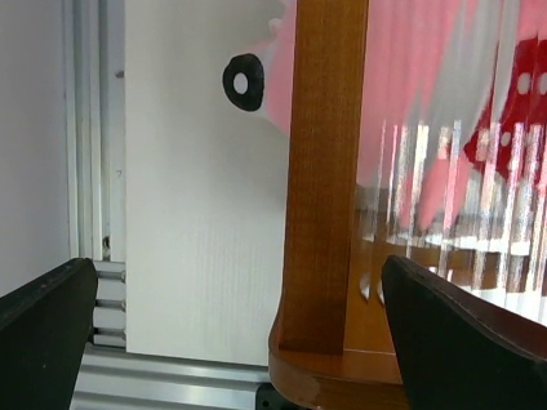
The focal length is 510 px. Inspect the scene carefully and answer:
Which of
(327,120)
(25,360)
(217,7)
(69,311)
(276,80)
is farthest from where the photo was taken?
(217,7)

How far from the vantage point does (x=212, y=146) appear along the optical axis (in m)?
0.446

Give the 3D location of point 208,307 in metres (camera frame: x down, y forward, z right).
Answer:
(0.096, 0.469, -0.062)

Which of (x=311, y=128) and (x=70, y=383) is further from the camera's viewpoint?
(x=311, y=128)

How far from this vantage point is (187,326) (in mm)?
474

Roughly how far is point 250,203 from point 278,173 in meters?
0.036

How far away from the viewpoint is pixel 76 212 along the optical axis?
1.622 ft

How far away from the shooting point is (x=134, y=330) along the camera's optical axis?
480 mm

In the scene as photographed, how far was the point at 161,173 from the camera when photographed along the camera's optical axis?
0.455m

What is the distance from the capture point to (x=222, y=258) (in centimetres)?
46.1

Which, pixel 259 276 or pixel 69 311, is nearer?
pixel 69 311

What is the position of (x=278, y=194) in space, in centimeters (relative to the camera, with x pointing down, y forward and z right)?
(-1.0, 44.7, 0.3)

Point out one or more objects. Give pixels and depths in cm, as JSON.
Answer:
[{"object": "rack", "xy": [329, 128], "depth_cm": 14.7}]

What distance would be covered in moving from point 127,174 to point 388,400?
0.364 m

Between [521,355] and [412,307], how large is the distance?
0.046 m

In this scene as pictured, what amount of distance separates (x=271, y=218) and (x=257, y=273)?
0.053 m

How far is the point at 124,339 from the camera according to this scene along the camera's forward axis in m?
0.494

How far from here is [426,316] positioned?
11.7cm
